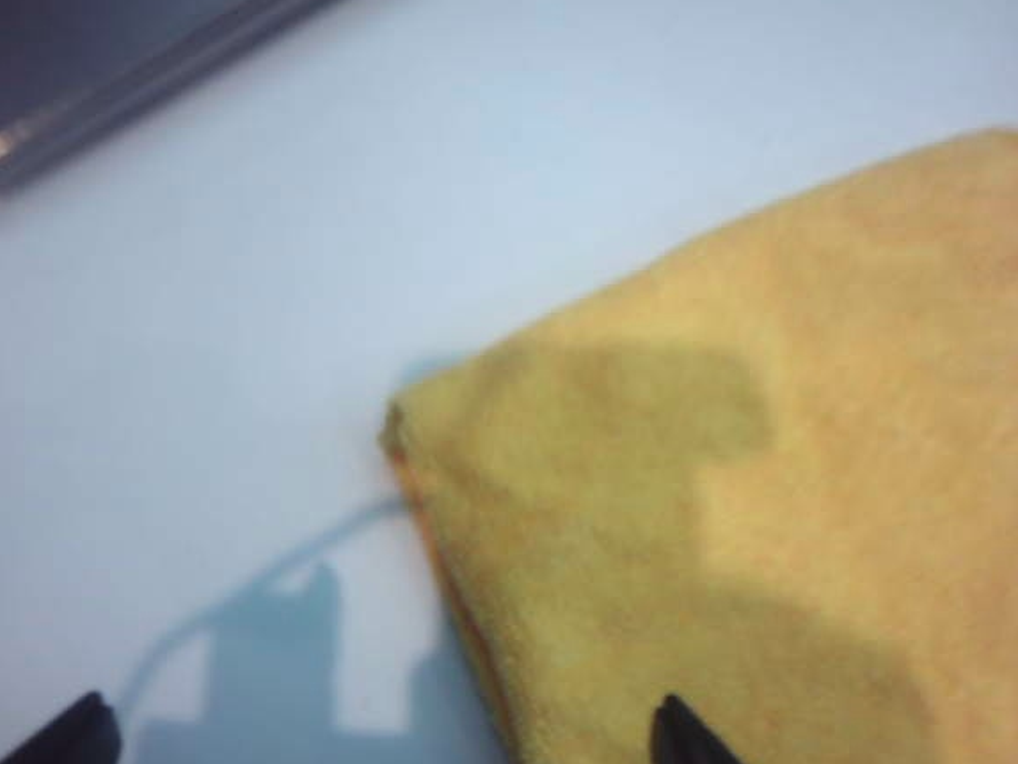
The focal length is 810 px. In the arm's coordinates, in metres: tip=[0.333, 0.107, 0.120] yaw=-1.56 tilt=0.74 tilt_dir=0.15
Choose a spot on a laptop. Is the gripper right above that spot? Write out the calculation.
Laptop: pixel (22, 73)
Where the gripper would land: (474, 644)
Error right in the image ~ -0.121 m
Error up in the image ~ 0.143 m
Image right, in the arm's axes = (cos(yaw), sin(yaw)) = (cos(-1.56), sin(-1.56)) = (0.011, -1.000)
Image up, in the arm's axes = (-sin(yaw), cos(yaw)) = (1.000, 0.011)
Move = error right * image right + error up * image up = -0.121 * (0.011, -1.000) + 0.143 * (1.000, 0.011) = (0.142, 0.123) m
Target = tip + move = (0.333, 0.107) + (0.142, 0.123) = (0.475, 0.230) m
Length of the move = sqrt(0.142**2 + 0.123**2) = 0.188 m
Lined up (within 0.02 m)? 0.188 >= 0.02, so no
